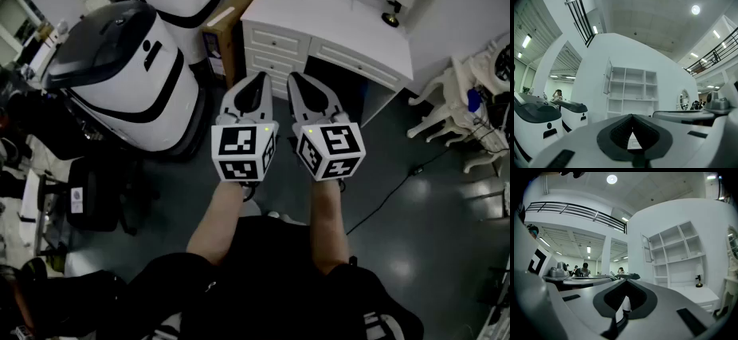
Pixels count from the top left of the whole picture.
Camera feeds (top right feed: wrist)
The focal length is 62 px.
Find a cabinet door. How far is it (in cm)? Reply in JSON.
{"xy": [608, 76], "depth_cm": 100.6}
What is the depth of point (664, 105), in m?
1.353
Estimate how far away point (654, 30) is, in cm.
349.6
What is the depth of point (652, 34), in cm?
381.3
